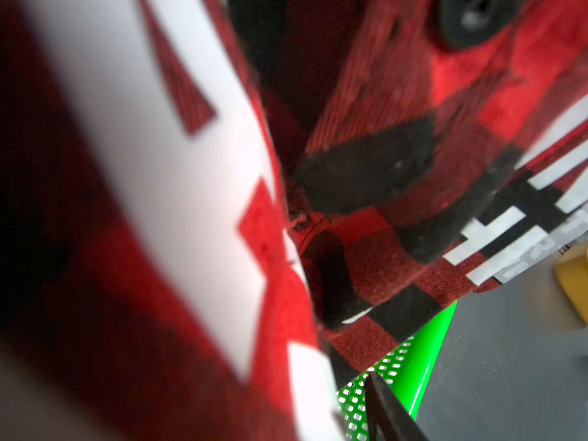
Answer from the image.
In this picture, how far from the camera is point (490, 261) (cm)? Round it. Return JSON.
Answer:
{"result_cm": 9}
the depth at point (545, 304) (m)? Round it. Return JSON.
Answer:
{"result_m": 0.46}
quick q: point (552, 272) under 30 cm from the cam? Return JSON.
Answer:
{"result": false}
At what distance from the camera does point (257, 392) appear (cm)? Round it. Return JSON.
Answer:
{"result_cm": 6}
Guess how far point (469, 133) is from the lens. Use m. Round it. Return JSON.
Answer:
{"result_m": 0.06}
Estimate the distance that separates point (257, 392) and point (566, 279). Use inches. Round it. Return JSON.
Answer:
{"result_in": 29}
